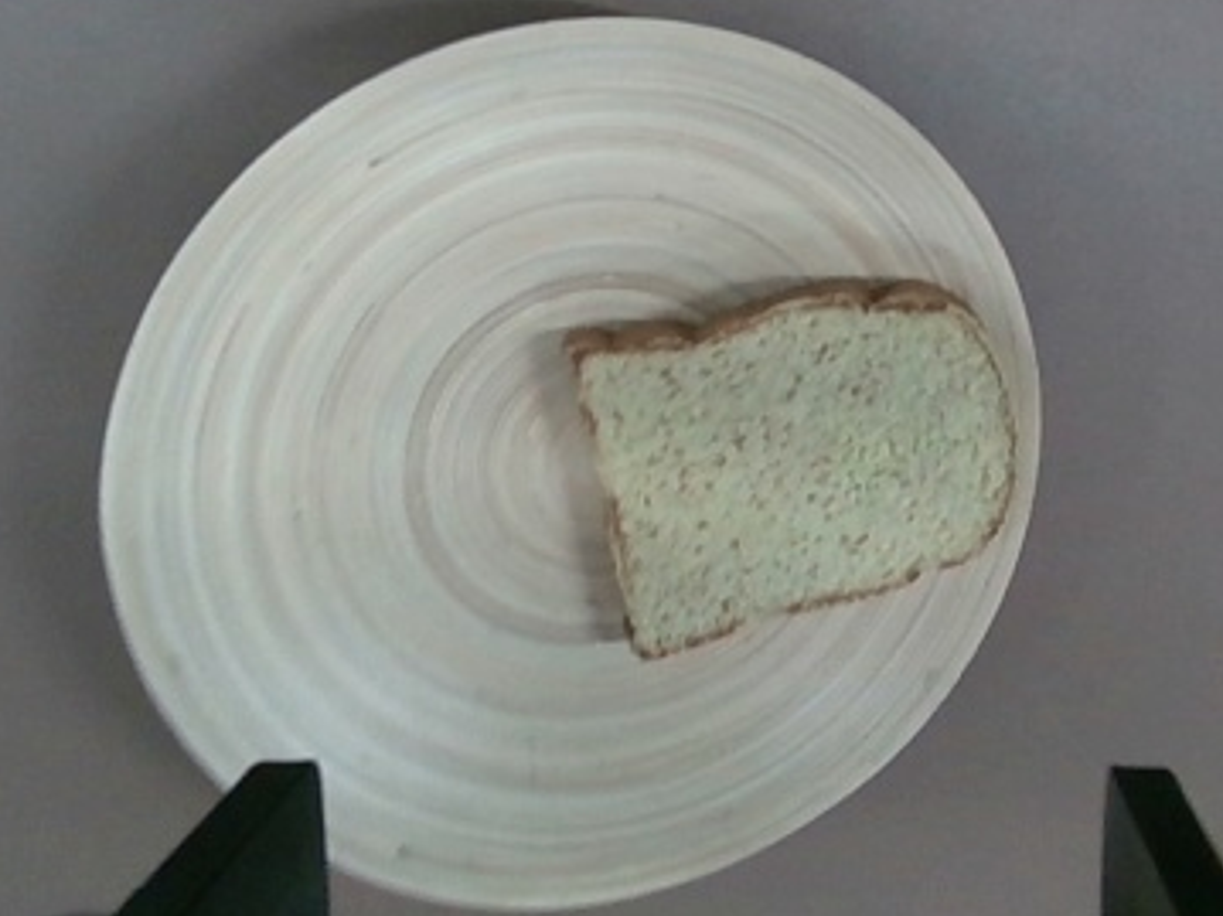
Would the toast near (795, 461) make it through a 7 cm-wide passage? No.
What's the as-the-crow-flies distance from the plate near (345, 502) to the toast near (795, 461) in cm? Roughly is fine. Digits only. 15
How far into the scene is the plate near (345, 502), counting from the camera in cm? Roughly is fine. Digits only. 42
